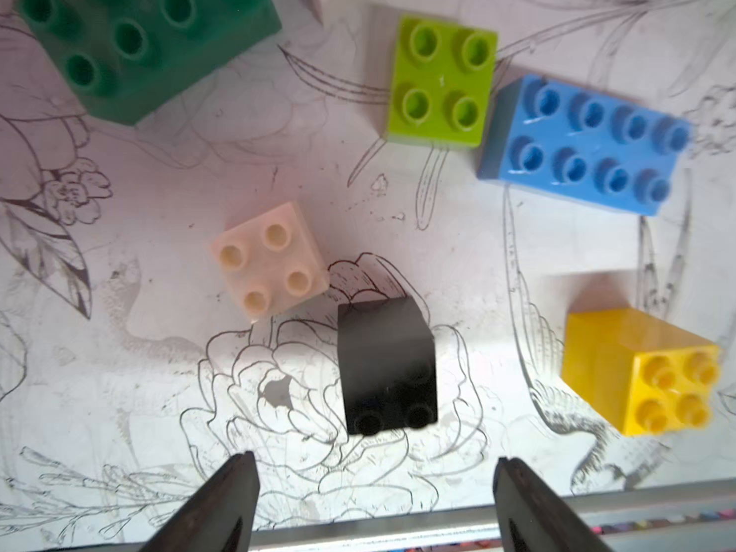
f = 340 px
The gripper is, relative to the blue brick located at column 575, row 143 in this image, on the left.
Given the yellow brick located at column 641, row 369 and the lime brick located at column 445, row 56, the object more distant from the gripper's fingertips is the lime brick.
For the blue brick located at column 575, row 143 versus the lime brick located at column 445, row 56 in the camera frame, the vertical direction is down.
